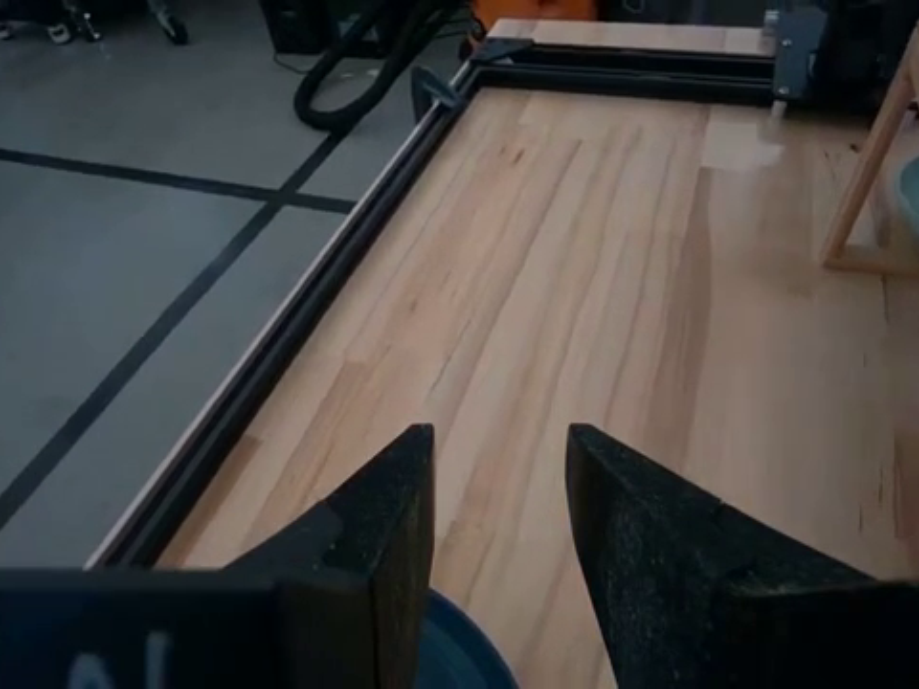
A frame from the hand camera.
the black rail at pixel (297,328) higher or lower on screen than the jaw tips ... higher
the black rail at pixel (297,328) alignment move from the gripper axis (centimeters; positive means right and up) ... -13, -9
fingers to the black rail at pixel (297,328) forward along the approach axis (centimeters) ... 35
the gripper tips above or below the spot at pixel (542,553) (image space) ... above
